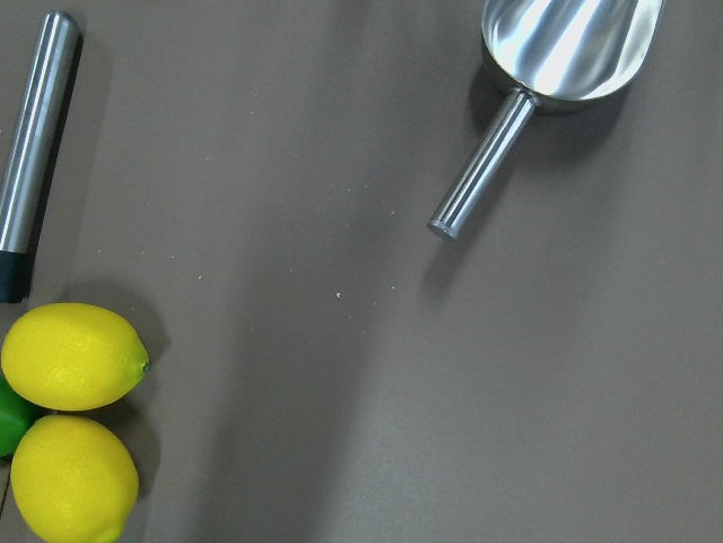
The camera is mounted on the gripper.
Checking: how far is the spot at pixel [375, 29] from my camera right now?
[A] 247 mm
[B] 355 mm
B
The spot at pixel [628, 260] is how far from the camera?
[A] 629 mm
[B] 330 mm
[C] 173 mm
B
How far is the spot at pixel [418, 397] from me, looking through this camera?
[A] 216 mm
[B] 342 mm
B
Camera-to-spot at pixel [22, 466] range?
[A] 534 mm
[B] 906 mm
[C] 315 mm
C
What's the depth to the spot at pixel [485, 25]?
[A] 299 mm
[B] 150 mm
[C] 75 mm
A
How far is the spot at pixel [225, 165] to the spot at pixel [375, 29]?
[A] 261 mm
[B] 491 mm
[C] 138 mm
C
